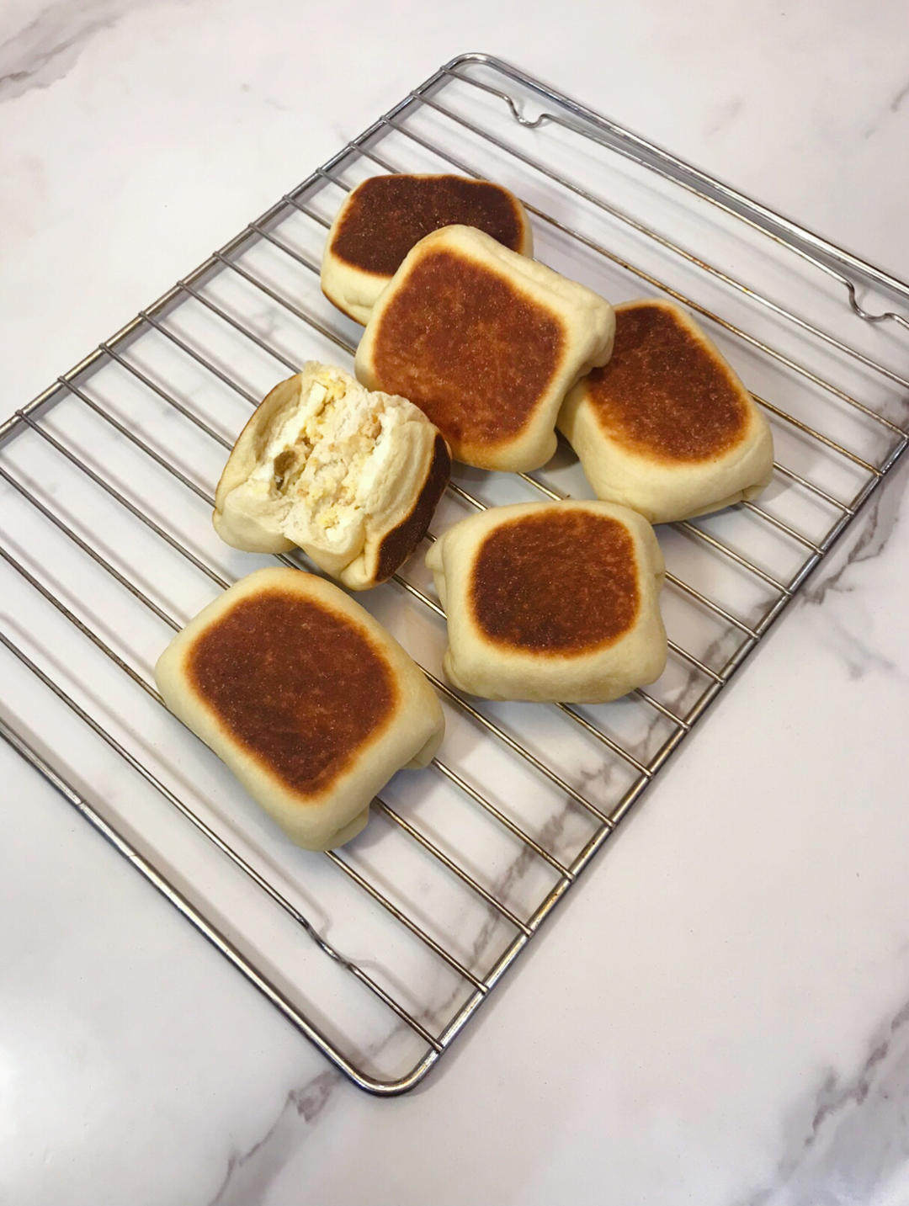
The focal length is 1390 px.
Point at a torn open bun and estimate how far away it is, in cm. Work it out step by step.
Position in the image: (334, 476)
Edges: (220, 476), (448, 476)
Apparent size = 448 - 220 = 228 px
Physical size ≈ 7.6 cm
Depth = focal length · physical size / apparent size = 1390 · 7.6 / 228 = 46.3 cm
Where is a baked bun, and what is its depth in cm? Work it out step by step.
Position in the image: (301, 699)
Edges: (205, 608), (384, 782)
Apparent size = √((384 - 205)² + (782 - 608)²) = 250 px
Physical size ≈ 7.8 cm
Depth = focal length · physical size / apparent size = 1390 · 7.8 / 250 = 43.4 cm
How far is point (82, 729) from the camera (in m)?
0.471
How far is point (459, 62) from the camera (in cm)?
60.1
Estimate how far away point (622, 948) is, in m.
0.437
